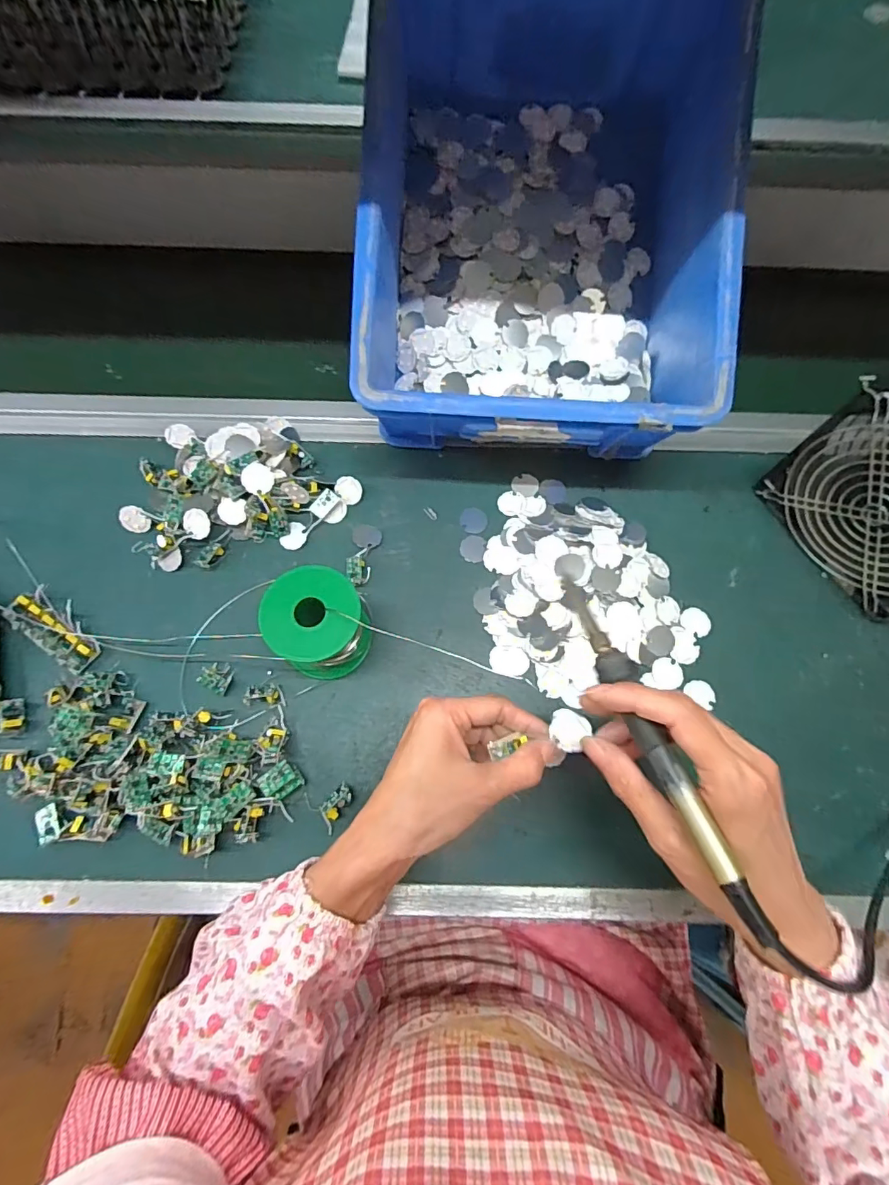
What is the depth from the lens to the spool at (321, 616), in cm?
37.0
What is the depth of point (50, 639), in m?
0.385
